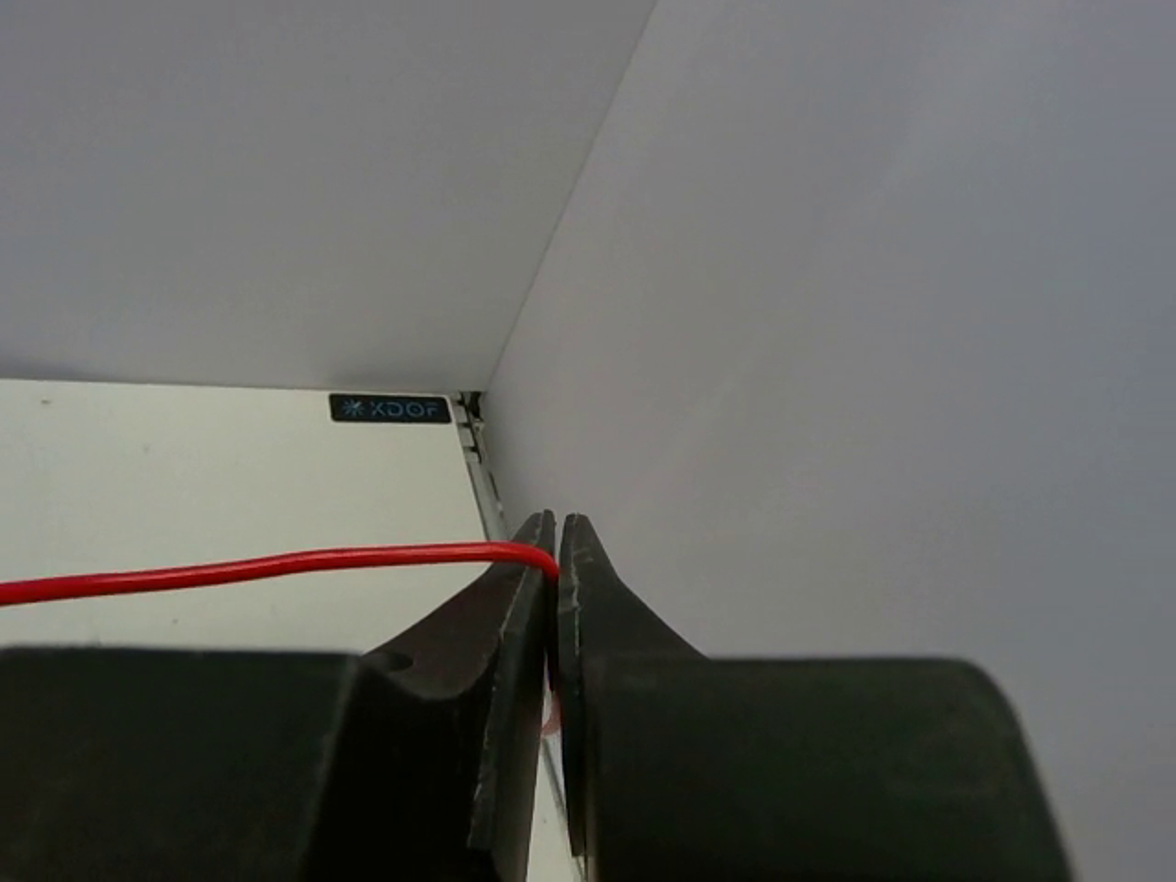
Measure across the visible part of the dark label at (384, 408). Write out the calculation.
Real size ≈ 10.8 cm
Opposite edges: (331, 407), (449, 410)
Size in the image = √((449 - 331)² + (410 - 407)²) = 118 px
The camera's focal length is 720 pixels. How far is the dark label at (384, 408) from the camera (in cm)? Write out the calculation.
Depth = focal length × real size / size in the image = 720 × 10.8 / 118 = 65.9 cm
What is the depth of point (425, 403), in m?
0.694
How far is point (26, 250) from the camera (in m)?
0.480
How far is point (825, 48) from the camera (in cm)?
35.4
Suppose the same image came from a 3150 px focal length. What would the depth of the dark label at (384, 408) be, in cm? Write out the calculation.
Depth = focal length × real size / size in the image = 3150 × 10.8 / 118 = 288.3 cm
